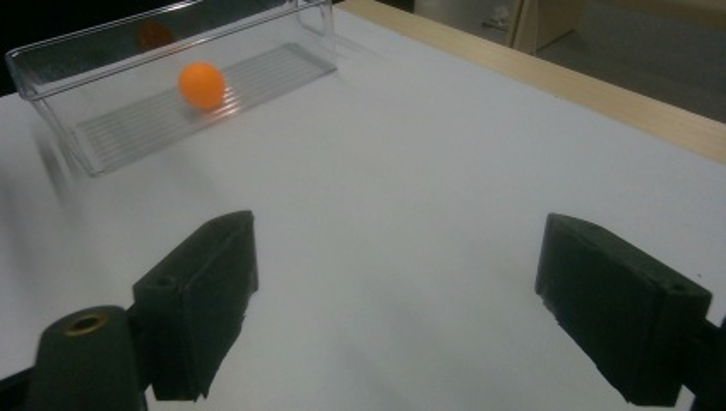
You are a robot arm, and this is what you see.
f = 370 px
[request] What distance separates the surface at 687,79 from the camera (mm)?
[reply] Maybe 1561 millimeters.
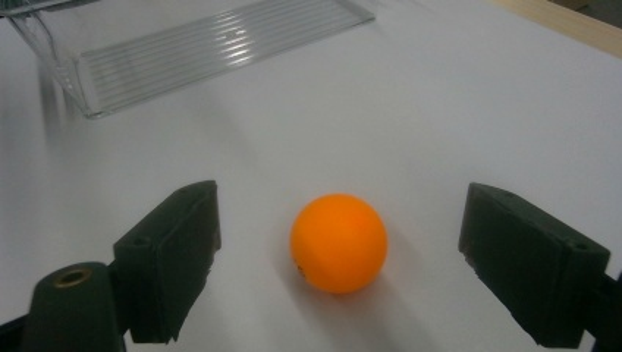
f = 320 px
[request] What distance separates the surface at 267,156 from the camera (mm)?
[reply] Maybe 194 millimeters.
